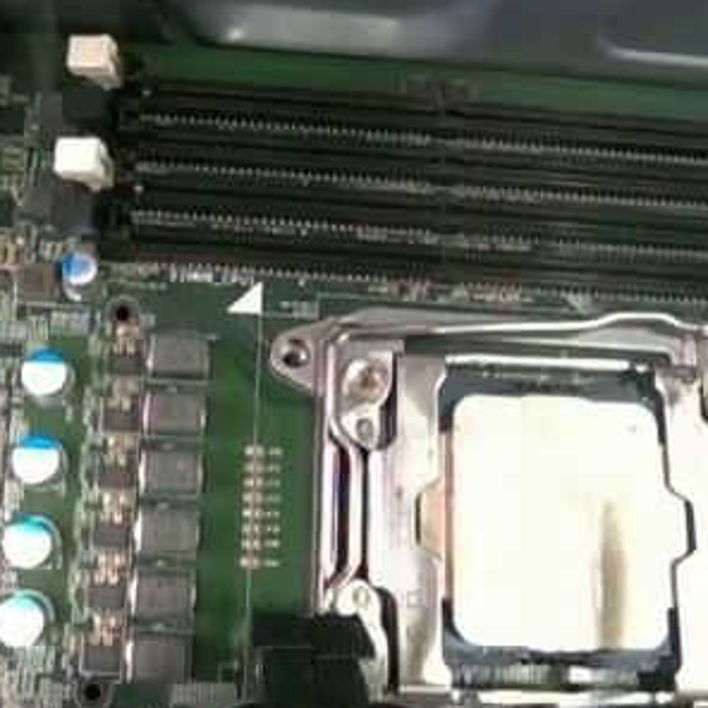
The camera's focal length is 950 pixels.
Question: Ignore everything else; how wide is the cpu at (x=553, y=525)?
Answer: around 45 mm

